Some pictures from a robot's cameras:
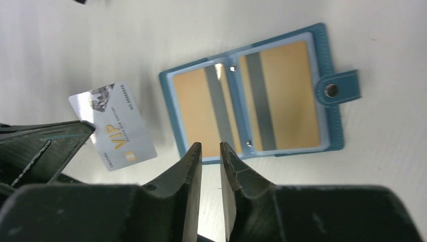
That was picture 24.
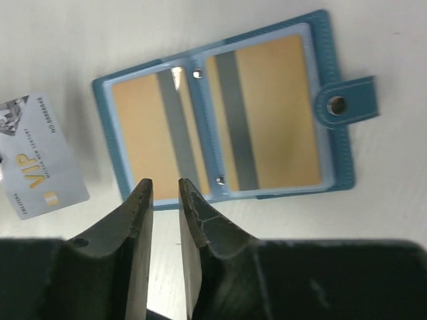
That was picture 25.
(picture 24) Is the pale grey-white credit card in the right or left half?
left
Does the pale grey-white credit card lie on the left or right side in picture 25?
left
